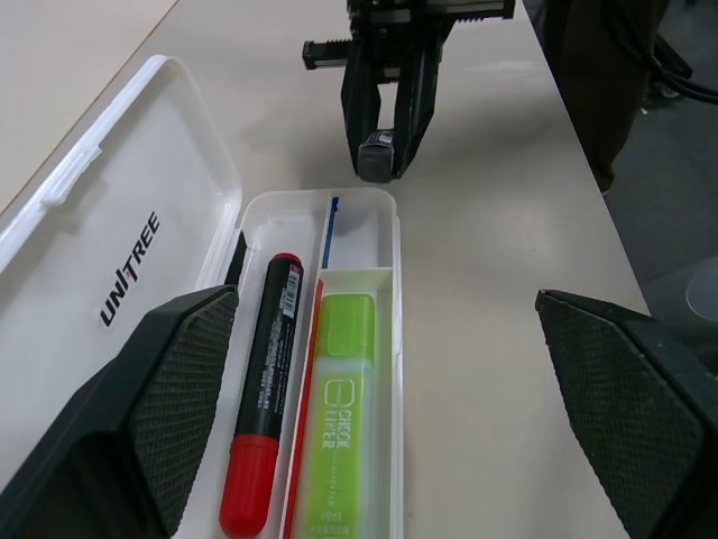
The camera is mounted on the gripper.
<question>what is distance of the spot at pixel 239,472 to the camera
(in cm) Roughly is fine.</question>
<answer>Close to 16 cm.</answer>
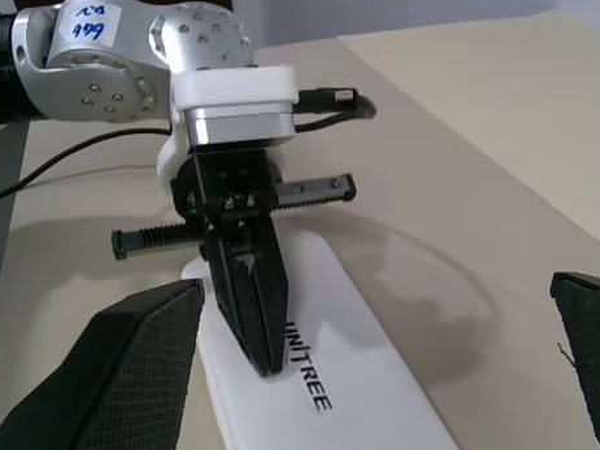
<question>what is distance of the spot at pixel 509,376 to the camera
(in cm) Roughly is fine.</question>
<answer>Close to 24 cm.</answer>
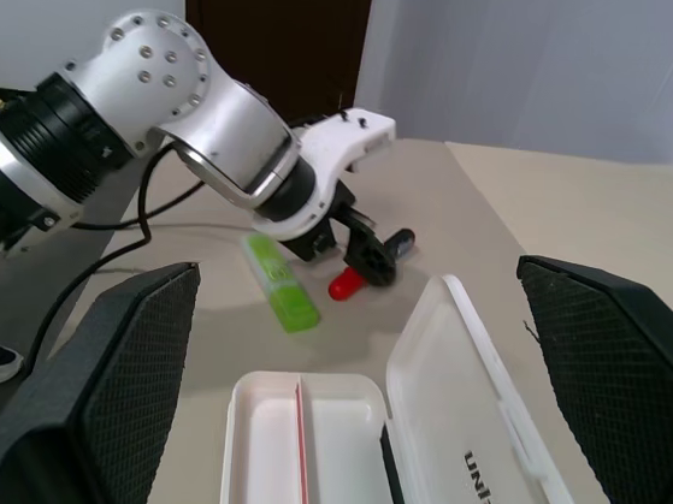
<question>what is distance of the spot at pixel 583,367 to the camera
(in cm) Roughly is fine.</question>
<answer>Close to 8 cm.</answer>
